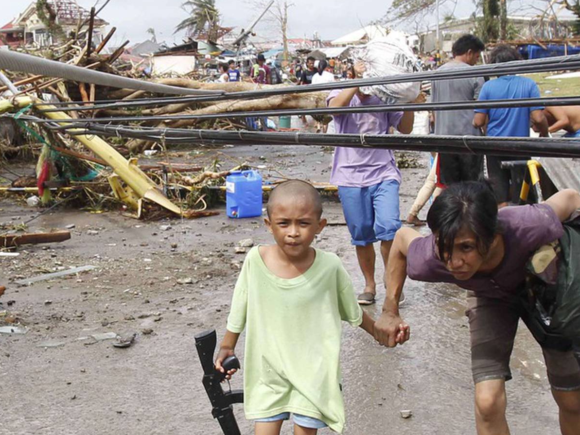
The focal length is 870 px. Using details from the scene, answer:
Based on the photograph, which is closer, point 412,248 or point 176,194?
point 412,248

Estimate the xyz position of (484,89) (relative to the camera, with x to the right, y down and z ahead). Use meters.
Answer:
(1.53, -1.00, 6.92)

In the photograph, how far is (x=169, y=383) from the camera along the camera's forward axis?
5.16m

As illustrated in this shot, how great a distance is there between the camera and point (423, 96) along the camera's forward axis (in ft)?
23.9

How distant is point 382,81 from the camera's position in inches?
165

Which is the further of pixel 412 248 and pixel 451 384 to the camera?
pixel 451 384

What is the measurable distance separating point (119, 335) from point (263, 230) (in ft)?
13.2

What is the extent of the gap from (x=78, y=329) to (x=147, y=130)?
1977 mm

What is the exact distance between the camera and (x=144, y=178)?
11185 mm

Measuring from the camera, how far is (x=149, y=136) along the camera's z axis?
498 centimetres

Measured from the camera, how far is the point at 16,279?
7.82 metres

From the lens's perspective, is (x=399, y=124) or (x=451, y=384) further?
(x=399, y=124)

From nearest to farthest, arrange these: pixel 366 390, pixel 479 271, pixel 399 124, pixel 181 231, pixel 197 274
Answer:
1. pixel 479 271
2. pixel 366 390
3. pixel 399 124
4. pixel 197 274
5. pixel 181 231

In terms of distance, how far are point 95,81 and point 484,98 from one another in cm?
325

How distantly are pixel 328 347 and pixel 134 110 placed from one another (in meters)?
14.4

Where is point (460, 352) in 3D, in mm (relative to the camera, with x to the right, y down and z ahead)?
(1077, 856, 5498)

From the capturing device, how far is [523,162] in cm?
687

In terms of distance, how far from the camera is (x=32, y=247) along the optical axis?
30.3ft

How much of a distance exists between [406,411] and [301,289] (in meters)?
1.66

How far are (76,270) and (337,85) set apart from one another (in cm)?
453

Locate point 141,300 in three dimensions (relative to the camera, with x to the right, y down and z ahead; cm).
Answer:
(-121, 67, 707)

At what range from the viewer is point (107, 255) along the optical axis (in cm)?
885

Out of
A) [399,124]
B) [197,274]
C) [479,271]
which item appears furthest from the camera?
[197,274]
